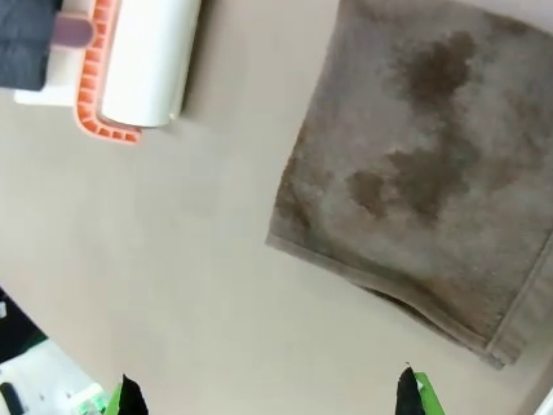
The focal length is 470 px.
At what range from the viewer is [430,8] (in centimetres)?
21.5

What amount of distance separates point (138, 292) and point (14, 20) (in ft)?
0.830

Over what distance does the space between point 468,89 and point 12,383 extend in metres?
0.678

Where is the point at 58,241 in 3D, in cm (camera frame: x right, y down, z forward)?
(-23.2, 3.3, 46.8)

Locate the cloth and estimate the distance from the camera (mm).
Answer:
(446,175), 229 mm

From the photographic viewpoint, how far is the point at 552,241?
200 millimetres

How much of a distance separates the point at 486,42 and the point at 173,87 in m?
0.191

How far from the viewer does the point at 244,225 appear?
321mm

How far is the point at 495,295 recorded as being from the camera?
22.0cm

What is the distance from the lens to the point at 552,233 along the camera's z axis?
199 millimetres

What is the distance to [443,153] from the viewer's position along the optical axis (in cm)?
22.8

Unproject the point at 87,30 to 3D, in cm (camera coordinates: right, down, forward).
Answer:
(-11.7, -11.3, 26.8)

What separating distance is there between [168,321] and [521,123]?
31.1cm

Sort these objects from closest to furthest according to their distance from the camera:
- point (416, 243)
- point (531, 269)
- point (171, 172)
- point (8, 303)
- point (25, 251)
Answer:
point (531, 269), point (416, 243), point (171, 172), point (25, 251), point (8, 303)

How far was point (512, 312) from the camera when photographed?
0.215 m

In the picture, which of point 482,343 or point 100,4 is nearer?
point 482,343

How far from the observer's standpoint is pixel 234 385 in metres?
0.359

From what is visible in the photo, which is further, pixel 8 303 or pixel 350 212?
pixel 8 303
